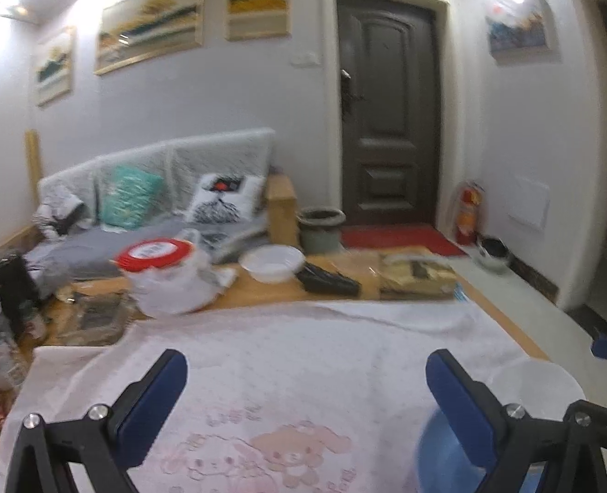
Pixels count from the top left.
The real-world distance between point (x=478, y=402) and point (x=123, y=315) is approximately 55.2 cm.
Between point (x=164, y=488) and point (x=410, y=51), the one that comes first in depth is point (x=164, y=488).
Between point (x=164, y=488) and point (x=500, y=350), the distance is 51.3 cm.
